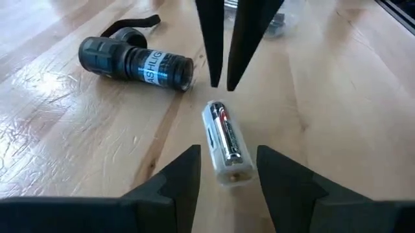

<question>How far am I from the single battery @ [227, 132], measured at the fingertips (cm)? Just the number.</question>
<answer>1.4</answer>
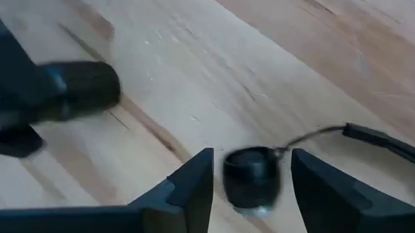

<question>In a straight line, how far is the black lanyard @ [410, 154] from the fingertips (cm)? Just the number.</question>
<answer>6.6</answer>
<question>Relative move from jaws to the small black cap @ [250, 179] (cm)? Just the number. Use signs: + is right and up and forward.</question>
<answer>[-0.3, -1.5, 0.6]</answer>
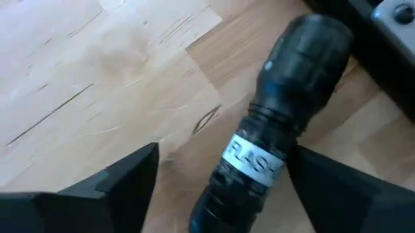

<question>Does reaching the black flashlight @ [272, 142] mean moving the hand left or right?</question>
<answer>right</answer>
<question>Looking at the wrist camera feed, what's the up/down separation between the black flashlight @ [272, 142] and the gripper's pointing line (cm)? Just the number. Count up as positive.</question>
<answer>1.6</answer>
